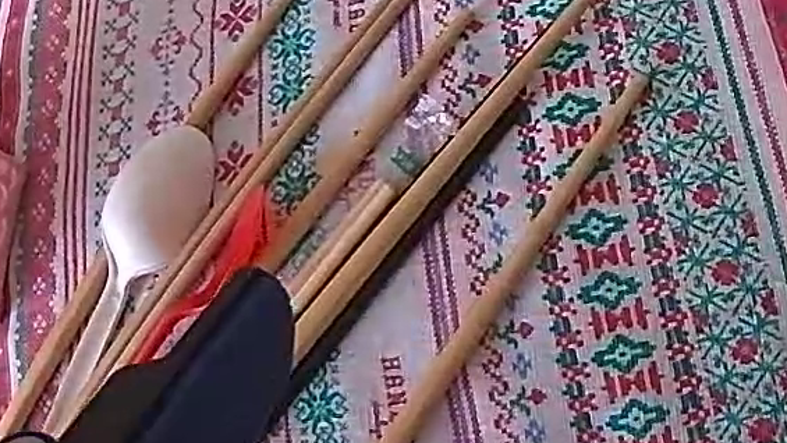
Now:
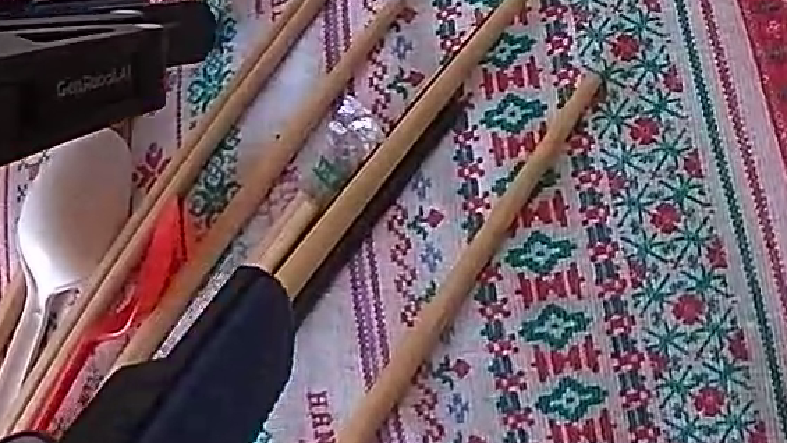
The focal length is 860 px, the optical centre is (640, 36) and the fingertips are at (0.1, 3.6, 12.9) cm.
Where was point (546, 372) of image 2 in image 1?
[601, 330]
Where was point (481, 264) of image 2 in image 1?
[543, 238]
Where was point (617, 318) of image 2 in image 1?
[664, 282]
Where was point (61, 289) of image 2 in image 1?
[141, 274]
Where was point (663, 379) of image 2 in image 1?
[704, 333]
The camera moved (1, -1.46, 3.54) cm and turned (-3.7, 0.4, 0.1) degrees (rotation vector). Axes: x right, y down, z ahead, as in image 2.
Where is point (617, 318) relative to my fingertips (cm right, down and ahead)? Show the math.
In image 1: (664, 282)
Lens distortion: small
With the camera's turn undone = (664, 282) rotated by (3.7, -0.4, -0.1) degrees = (658, 223)
Disparity in y = 223 - 318 = -95 px
Pixels from centre = 223 - 36 = 187 px
Depth = (focal length * move down - pixels from centre * move ahead) / disparity = (860 * (-1.46) - 187 * 3.54) / (-95) = (-1255.6 - 661.98) / (-95) = -1917.58 / (-95) = 20.2 cm
Right of the camera: about -0.6 cm
Down from the camera: about 6.9 cm
Offset = (right, down, depth) - fingertips = (-0.6, 6.9, 20.2) - (0.1, 3.6, 12.9) = (-0.7, 3.3, 7.3) cm
Would the fingertips close on that exact spot? no
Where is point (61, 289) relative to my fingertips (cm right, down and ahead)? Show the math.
In image 1: (141, 274)
Lens distortion: too large to triangulate
Depth by eye: about 20.8 cm
Right of the camera: about -17.5 cm
Down from the camera: about 7.6 cm
Offset = (right, down, depth) - fingertips = (-17.5, 7.6, 20.8) - (0.1, 3.6, 12.9) = (-17.6, 4.0, 7.9) cm
Would the fingertips close on that exact spot? no
